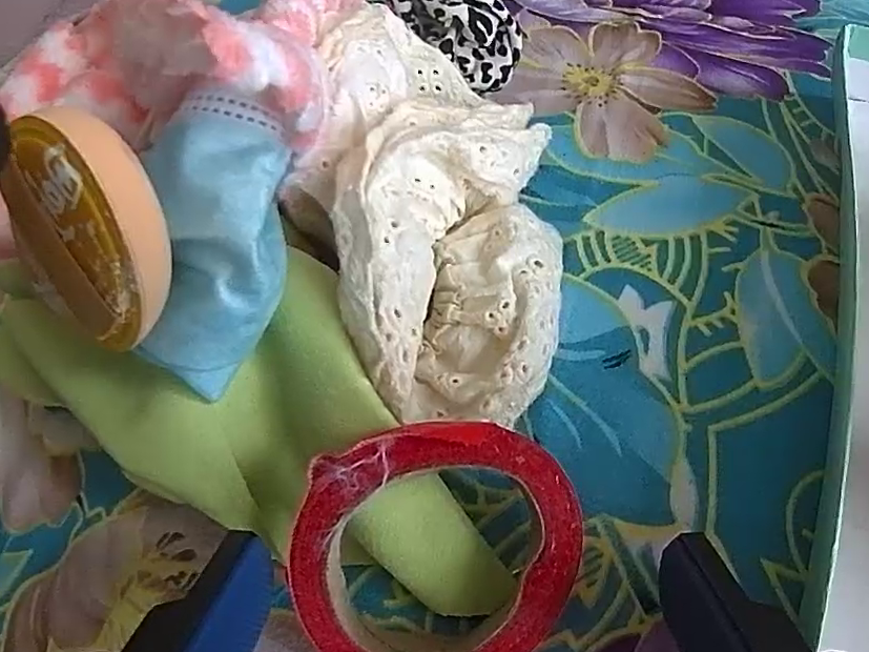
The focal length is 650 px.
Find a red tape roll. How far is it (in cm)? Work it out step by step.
Location: (339, 480)
Edges: (288, 559), (579, 559)
Size in pixels = 579 − 288 = 291 px
Physical size ≈ 5.5 cm
Depth = focal length × physical size / size in pixels = 650 × 5.5 / 291 = 12.3 cm
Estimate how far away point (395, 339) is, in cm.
13.1
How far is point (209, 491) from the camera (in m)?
0.134
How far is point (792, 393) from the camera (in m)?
0.141
